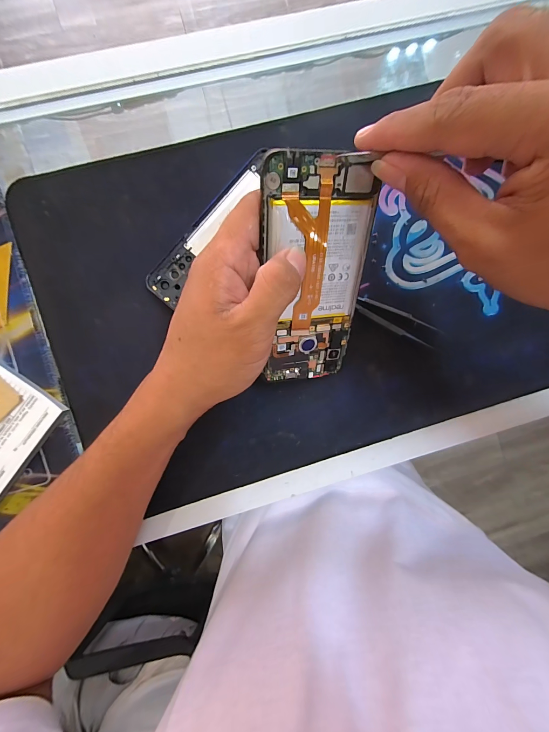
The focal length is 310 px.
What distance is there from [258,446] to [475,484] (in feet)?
5.035

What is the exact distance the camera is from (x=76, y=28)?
1.306 m

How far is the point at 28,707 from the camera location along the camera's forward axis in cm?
19.1

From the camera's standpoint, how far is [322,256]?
0.624 feet

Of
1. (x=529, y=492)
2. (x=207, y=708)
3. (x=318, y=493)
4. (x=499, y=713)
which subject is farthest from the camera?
(x=529, y=492)

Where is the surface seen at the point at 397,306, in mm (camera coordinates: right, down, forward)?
(111, -53, 277)

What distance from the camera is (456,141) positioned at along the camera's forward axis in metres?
0.127

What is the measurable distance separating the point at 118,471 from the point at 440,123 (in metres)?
0.240

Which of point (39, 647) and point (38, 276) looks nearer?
point (39, 647)

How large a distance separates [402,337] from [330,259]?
0.392 feet

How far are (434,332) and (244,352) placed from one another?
196mm

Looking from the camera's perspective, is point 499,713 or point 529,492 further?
point 529,492

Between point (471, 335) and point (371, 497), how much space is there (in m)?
0.180

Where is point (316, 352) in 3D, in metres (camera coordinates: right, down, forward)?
(0.033, -0.011, 0.240)

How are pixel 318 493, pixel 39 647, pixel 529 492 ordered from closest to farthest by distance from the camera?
pixel 39 647 → pixel 318 493 → pixel 529 492

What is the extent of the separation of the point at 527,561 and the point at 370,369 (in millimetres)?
1695

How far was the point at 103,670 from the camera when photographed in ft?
2.408

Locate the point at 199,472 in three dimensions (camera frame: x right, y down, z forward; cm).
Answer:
(-6.4, 9.1, 26.1)

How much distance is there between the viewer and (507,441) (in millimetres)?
1297

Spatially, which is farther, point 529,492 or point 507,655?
point 529,492

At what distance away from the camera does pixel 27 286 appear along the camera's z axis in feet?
0.815

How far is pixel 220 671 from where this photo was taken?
17.2 cm

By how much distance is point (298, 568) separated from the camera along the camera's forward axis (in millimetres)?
220
